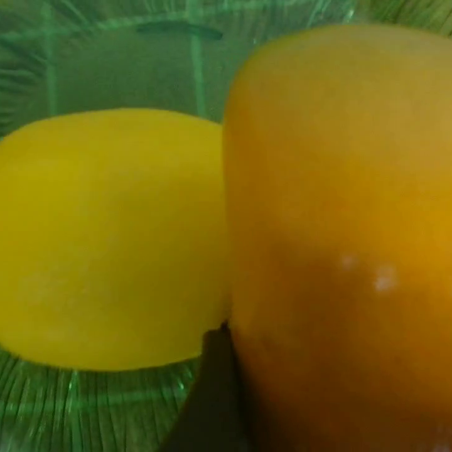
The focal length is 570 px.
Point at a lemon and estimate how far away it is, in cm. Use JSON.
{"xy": [90, 238], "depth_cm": 13.0}
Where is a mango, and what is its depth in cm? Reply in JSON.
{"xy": [391, 238], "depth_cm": 8.0}
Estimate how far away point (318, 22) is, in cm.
18.3
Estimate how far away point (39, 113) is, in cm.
19.6
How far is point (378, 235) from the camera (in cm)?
8.0
